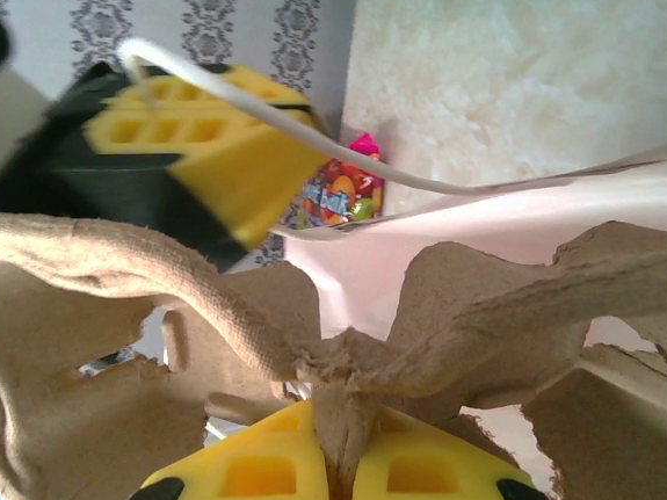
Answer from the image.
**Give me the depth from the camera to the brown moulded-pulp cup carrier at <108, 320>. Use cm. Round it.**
Estimated at 11 centimeters.

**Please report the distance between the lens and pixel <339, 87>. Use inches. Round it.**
About 30 inches.

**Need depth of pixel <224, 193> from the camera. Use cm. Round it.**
The camera is 12 centimeters from pixel <224, 193>.

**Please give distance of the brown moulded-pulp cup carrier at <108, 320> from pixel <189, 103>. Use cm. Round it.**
Approximately 7 centimeters.

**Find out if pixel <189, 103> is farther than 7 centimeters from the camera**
Yes.

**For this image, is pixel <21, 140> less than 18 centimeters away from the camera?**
Yes.

